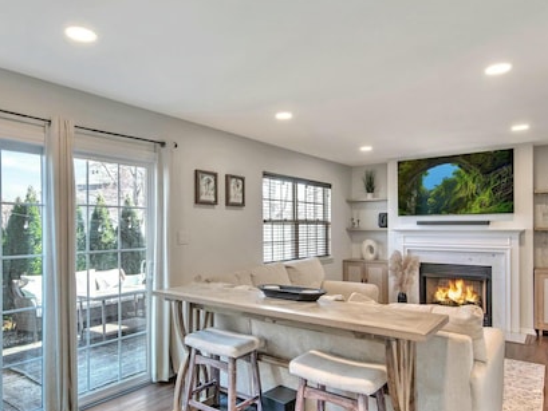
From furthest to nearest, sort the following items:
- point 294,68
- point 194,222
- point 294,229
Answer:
point 294,229, point 194,222, point 294,68

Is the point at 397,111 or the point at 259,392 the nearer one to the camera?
the point at 259,392

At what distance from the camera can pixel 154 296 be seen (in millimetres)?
3226

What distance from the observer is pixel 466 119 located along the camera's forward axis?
4.06m

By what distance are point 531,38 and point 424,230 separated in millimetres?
3936

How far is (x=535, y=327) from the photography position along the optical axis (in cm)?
518

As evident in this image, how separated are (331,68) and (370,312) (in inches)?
61.9

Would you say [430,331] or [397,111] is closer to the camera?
[430,331]

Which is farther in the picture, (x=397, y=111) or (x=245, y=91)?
(x=397, y=111)

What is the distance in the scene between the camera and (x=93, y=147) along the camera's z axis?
10.2ft

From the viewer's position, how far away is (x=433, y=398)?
2181 mm

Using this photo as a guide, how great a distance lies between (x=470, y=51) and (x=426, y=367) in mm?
1831

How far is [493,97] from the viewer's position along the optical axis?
3363 mm

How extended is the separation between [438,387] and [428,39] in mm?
1900

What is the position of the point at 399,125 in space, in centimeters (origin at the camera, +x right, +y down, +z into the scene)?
(127, -80, 425)

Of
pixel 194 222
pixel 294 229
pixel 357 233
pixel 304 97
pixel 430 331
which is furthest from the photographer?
pixel 357 233

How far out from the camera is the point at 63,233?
2.81m

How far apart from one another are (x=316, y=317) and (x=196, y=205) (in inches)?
86.1

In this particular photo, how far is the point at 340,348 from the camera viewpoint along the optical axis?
2464mm

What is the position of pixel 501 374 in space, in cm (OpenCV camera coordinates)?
(153, 114, 272)

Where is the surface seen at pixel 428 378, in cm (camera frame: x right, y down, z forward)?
(84, 95, 220)

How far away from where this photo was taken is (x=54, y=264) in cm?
274

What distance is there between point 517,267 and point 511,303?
0.47m
